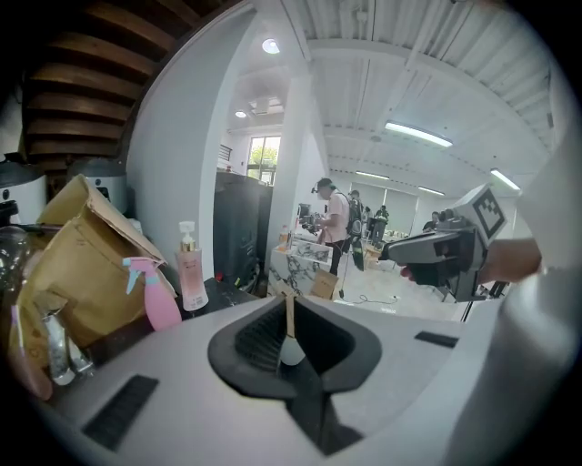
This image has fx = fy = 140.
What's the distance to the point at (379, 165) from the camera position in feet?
13

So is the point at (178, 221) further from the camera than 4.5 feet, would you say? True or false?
false

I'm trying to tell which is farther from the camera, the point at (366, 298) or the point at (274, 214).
point at (366, 298)

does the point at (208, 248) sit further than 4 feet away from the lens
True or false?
false

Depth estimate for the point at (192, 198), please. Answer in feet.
2

